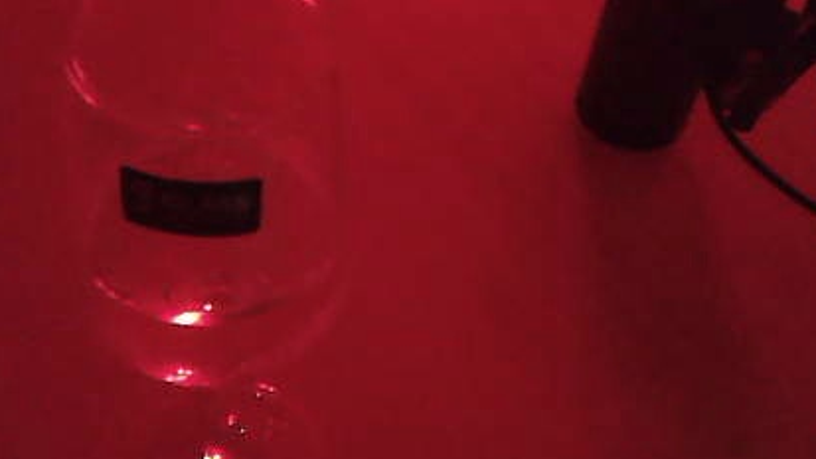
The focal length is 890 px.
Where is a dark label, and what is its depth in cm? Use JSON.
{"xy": [190, 208], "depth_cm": 18.6}
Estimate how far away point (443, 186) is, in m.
0.47
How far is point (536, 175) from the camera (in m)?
0.48
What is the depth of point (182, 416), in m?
0.37
